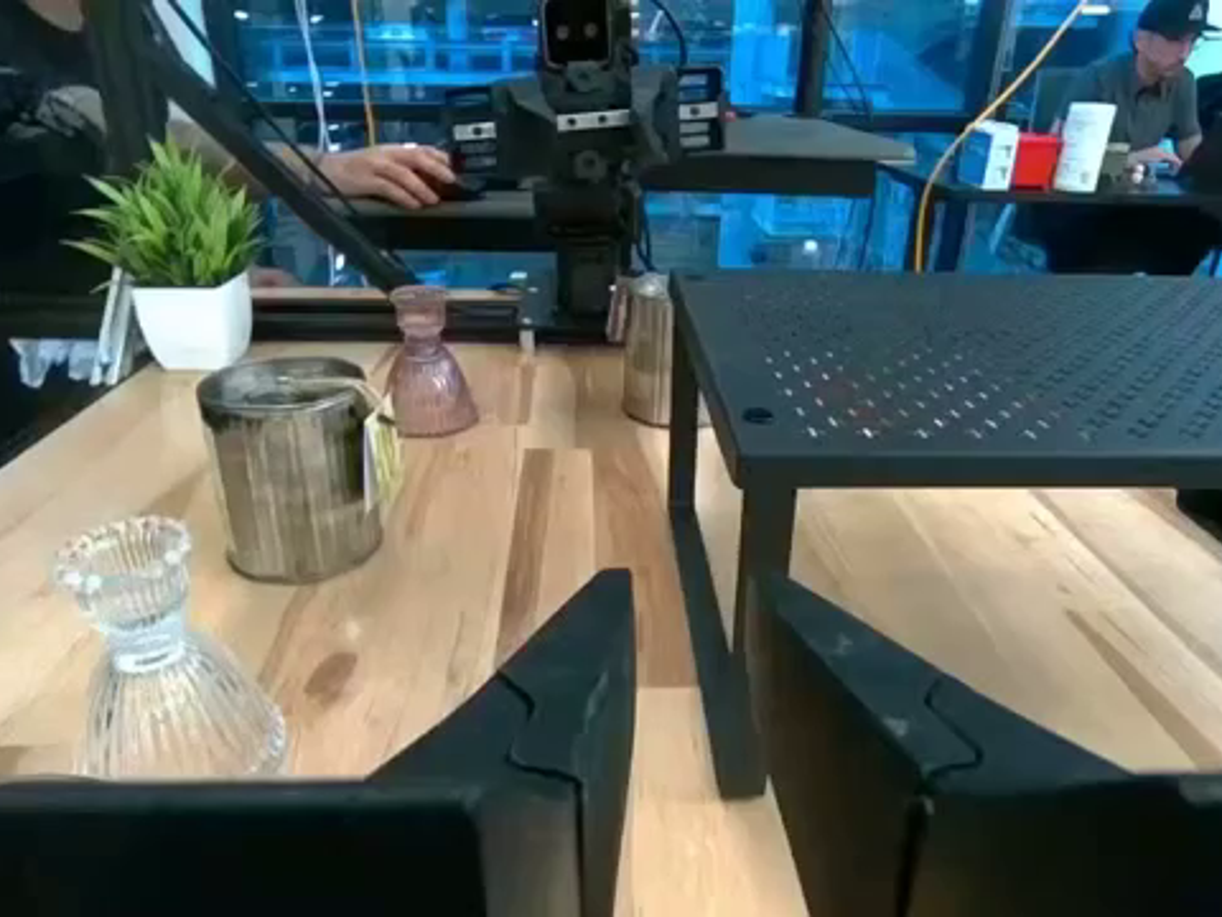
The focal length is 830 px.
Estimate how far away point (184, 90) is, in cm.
64.9
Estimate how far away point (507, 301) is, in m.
0.79
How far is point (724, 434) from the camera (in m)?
0.25
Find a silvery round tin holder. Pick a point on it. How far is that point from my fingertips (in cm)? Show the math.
Where the fingertips would meet: at (703, 602), depth: about 10.9 cm
Silvery round tin holder: at (288, 406), depth: about 36.7 cm
Ahead = object depth - fingertip depth = 36.7 - 10.9 = 25.8 cm
Right of the fingertips: about -16.0 cm
Down from the fingertips: about -4.3 cm
Distance = sqrt(ahead^2 + right^2 + down^2) = sqrt(25.8^2 + (-16.0)^2 + (-4.3)^2) = 30.7 cm
